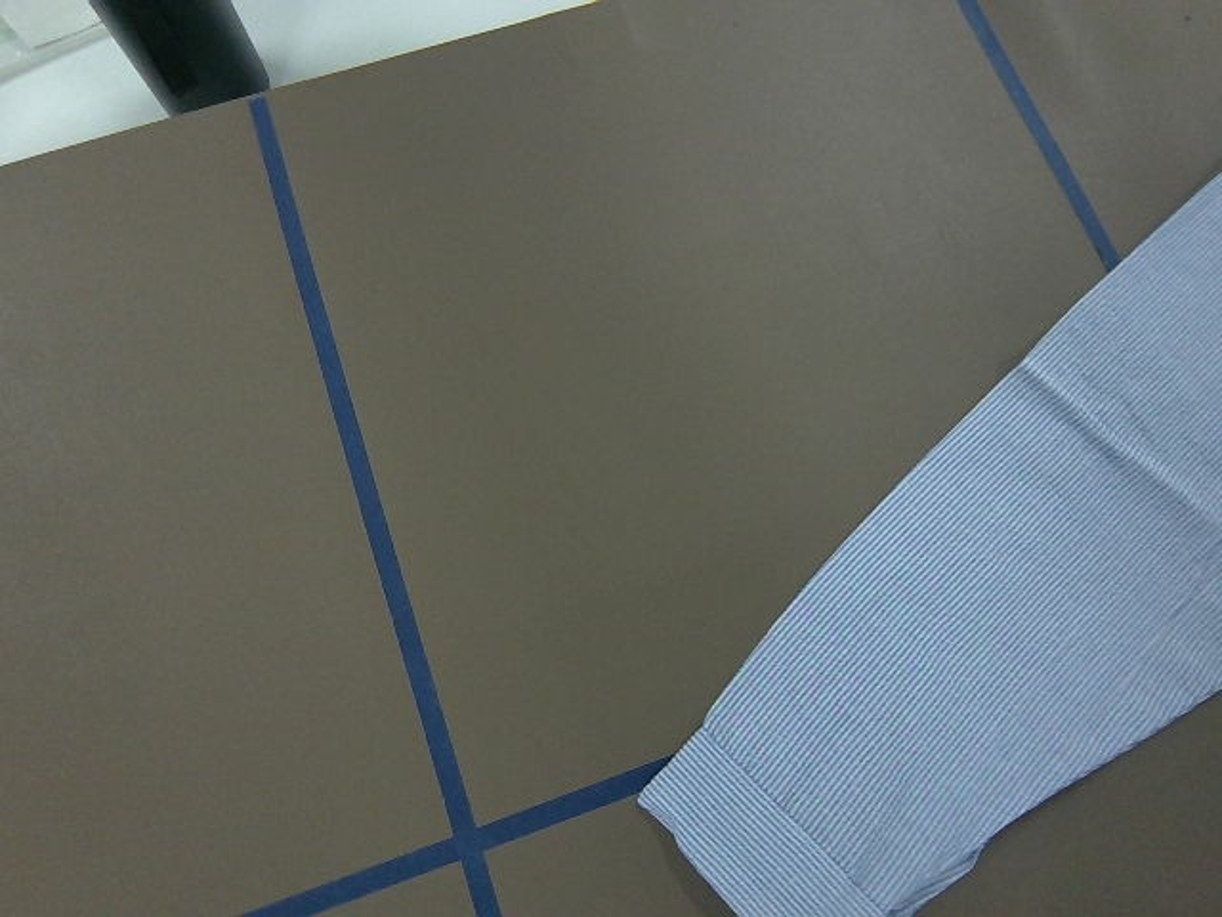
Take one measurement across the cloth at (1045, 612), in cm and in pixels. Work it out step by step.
True span ≈ 15.9 cm
Edges: (908, 476), (1162, 727)
Span in pixels = √((1162 − 908)² + (727 − 476)²) = 357 px
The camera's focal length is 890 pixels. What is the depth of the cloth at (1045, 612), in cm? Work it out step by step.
Distance = focal length × true span ÷ span in pixels = 890 × 15.9 ÷ 357 = 39.6 cm
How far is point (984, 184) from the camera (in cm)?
47.7
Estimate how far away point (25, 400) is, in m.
0.431
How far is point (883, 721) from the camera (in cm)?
39.8
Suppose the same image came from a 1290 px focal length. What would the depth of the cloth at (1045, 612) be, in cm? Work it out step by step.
Distance = focal length × true span ÷ span in pixels = 1290 × 15.9 ÷ 357 = 57.5 cm
